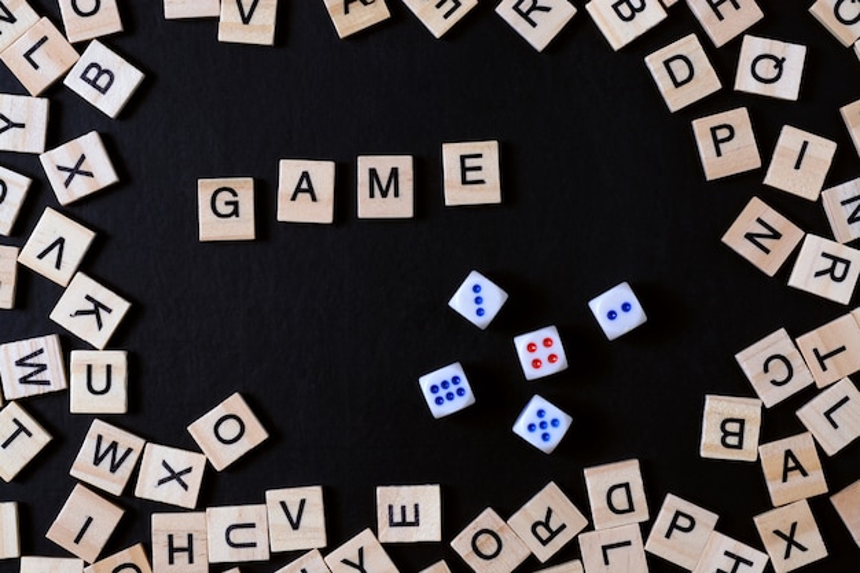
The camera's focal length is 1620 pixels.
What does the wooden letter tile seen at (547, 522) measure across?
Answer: 0.018 m
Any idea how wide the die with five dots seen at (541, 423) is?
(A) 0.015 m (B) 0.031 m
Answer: A
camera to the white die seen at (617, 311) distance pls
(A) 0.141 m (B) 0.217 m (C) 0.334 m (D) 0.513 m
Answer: D
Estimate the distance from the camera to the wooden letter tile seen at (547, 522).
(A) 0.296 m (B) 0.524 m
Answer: B
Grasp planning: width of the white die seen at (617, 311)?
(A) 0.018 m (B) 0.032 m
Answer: A
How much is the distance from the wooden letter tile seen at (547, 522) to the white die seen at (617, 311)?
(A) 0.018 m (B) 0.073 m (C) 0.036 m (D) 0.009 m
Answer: B
